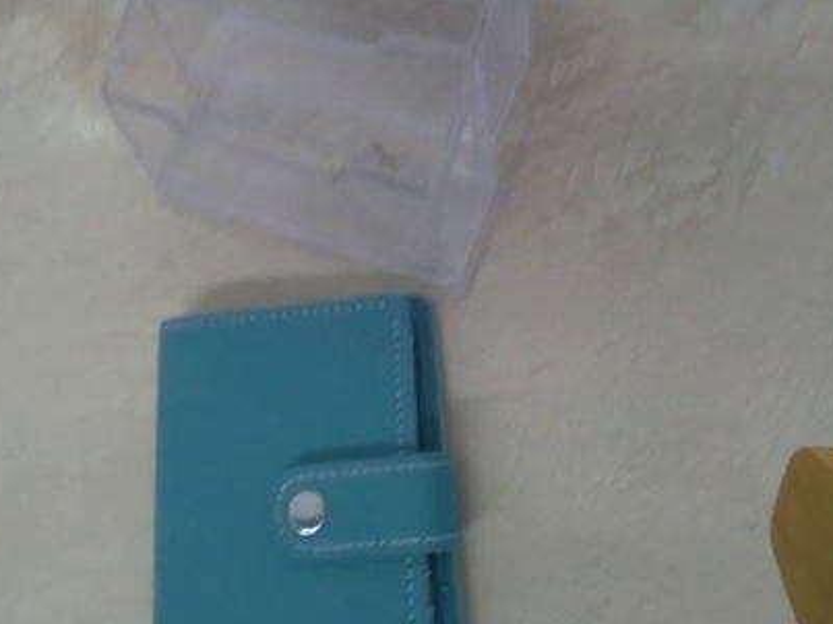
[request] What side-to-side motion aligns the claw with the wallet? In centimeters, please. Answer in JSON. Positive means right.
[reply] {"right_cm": -1.4}
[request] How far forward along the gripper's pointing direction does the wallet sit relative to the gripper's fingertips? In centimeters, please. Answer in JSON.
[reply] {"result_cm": 7.3}
